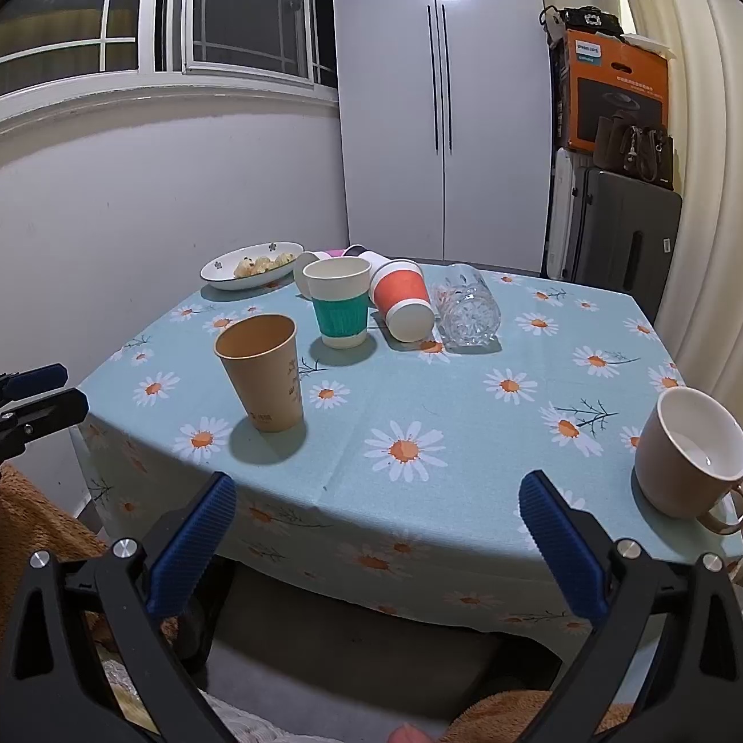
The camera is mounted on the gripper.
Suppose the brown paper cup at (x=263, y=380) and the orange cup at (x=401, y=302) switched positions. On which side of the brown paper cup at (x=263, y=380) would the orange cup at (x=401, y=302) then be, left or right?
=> left
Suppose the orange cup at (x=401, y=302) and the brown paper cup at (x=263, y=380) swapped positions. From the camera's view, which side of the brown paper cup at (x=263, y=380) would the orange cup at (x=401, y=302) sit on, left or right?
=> left
